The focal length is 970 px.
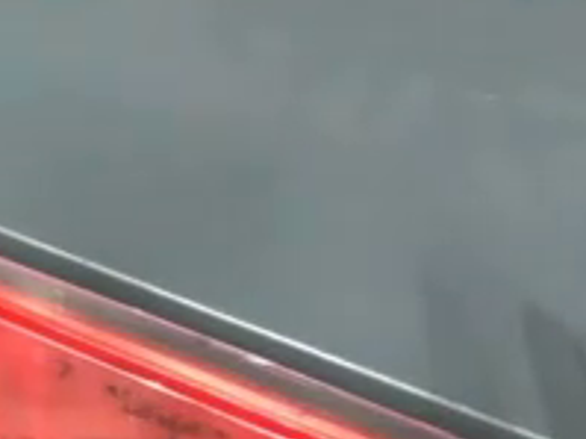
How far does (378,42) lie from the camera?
0.754 feet

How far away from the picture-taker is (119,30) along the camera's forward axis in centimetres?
22.2

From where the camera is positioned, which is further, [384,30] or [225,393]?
[384,30]

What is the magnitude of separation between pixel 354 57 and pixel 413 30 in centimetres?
1.8

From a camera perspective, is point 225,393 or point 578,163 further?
point 578,163

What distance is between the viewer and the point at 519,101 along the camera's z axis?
22.3 cm

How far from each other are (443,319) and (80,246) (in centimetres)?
7.1

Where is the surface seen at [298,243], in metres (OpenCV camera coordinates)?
(0.001, 0.005, 0.193)

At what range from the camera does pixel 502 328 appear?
0.613ft

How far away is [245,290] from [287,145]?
3.8 centimetres

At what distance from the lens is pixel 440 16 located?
0.780ft

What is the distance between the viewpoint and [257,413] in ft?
0.568

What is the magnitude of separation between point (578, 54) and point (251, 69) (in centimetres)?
7.8

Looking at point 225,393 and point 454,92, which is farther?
point 454,92

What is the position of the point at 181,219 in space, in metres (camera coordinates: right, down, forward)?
(-0.023, 0.000, 0.193)

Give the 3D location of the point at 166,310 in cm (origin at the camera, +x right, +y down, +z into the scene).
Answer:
(-2.4, 1.7, 18.0)

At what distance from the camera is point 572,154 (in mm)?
216

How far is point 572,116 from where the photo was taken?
222 millimetres

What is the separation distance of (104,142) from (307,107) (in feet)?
0.151

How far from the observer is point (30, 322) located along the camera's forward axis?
17.9 centimetres

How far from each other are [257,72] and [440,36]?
46mm
